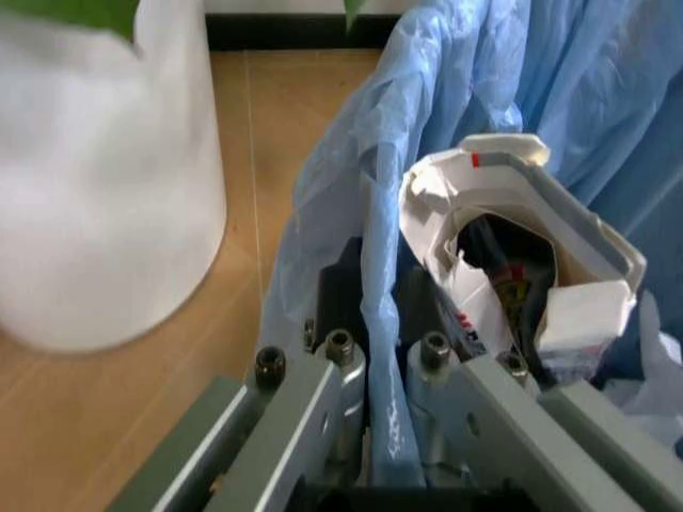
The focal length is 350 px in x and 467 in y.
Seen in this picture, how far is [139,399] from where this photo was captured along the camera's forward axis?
446 millimetres

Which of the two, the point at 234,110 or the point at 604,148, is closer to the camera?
the point at 604,148

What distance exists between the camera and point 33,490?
39.2cm

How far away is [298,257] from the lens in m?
0.142

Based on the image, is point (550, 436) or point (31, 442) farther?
point (31, 442)

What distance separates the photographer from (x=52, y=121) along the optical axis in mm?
284

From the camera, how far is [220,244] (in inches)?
22.15

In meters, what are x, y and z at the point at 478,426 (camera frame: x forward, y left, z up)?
(0.074, -0.030, -0.027)

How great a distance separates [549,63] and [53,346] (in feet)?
1.920

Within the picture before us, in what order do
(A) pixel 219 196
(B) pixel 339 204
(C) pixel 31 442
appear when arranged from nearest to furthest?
1. (B) pixel 339 204
2. (C) pixel 31 442
3. (A) pixel 219 196

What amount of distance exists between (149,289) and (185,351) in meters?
0.079

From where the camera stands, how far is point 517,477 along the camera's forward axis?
0.065 m

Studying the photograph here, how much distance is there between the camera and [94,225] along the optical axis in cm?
36.2

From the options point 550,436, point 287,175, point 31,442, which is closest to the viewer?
point 550,436

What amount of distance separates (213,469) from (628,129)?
21.0cm

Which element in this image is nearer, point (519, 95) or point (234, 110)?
point (519, 95)

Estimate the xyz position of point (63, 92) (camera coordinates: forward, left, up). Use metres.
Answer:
(0.278, 0.223, 0.100)

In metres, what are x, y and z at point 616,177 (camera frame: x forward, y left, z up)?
(0.182, -0.147, 0.032)

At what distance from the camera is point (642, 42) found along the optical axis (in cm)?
15.7

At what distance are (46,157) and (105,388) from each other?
249 millimetres

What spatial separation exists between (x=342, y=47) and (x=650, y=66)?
76.9cm

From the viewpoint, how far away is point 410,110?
0.104 meters

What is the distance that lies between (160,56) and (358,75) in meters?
0.545
